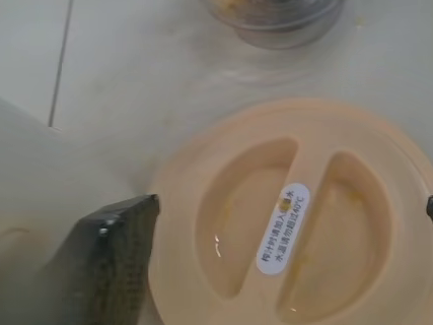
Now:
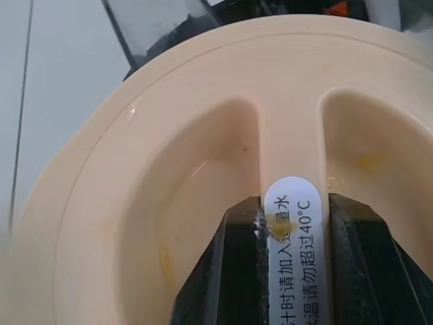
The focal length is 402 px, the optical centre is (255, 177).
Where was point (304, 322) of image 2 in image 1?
moved
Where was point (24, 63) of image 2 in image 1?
[76, 0]
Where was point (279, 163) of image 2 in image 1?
moved
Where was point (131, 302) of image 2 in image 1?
moved
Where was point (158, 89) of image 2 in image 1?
moved
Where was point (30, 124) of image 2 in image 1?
[78, 55]
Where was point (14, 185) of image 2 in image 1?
[58, 116]
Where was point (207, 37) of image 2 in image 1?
moved
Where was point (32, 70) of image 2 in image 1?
[83, 5]
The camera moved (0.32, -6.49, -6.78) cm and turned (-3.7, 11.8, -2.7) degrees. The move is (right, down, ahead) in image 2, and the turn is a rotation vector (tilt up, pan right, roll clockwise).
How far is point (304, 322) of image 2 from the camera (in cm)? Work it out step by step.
In image 1: it moved, so can't triangulate
Estimated depth ≈ 8.1 cm
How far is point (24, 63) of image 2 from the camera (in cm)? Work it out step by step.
In image 1: (76, 0)
Lens distortion: small
Without the rotation = (76, 0) rotated by (3.7, -11.8, 2.7) degrees = (-33, -69)
Parallax in y = -69 - 63 = -132 px
Pixels from centre = -69 - 177 = -246 px
Depth = (focal length × move down - pixels from centre × move ahead) / parallax = (402 × (-6.49) - (-246) × (-6.78)) / (-132) = (-2608.98 - 1667.88) / (-132) = -4276.86 / (-132) = 32.4 cm
